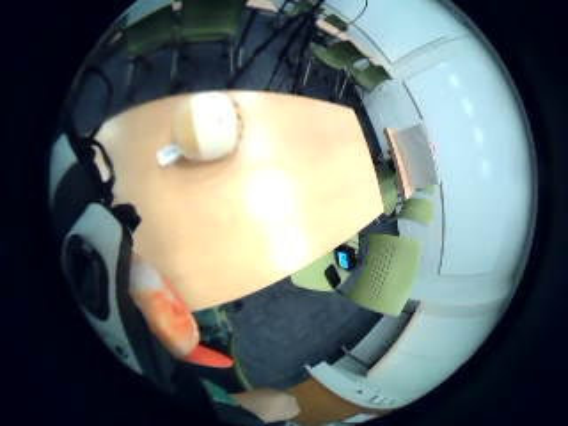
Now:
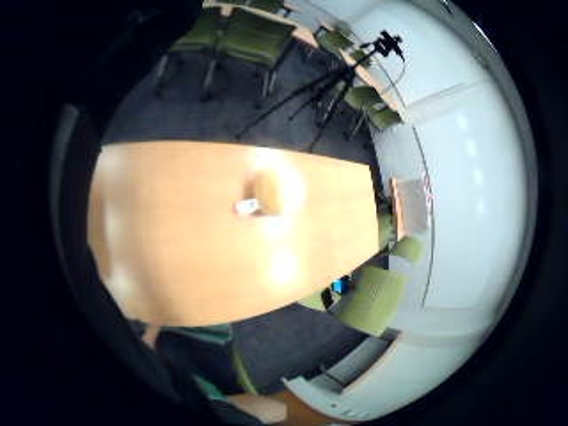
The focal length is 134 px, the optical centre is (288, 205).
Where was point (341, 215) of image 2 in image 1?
[322, 160]
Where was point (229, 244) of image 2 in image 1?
[164, 203]
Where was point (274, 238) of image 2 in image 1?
[219, 191]
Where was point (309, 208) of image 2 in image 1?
[269, 150]
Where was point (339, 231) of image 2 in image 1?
[322, 180]
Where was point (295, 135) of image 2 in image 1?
hidden
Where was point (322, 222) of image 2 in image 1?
[292, 168]
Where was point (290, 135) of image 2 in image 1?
hidden
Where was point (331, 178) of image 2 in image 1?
[299, 117]
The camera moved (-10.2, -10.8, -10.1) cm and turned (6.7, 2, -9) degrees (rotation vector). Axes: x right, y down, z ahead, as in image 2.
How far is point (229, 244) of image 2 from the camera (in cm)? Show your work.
Match in image 1: (164, 203)
Lens distortion: too large to triangulate
Estimated depth: about 28.4 cm
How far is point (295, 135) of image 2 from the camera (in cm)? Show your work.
Match in image 1: hidden, so can't triangulate
Estimated depth: about 126.2 cm
